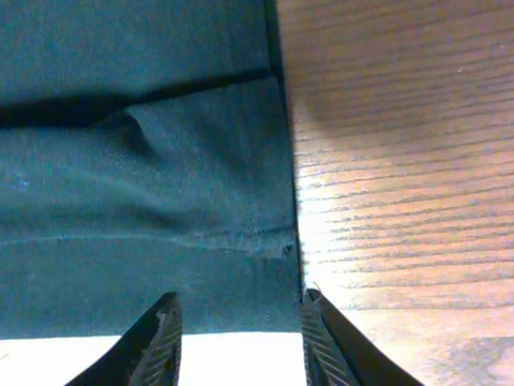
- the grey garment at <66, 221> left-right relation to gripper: Left.
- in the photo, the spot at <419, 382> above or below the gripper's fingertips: Below.
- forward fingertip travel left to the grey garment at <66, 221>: 7.7 cm.
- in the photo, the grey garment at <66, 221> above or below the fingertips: Above.
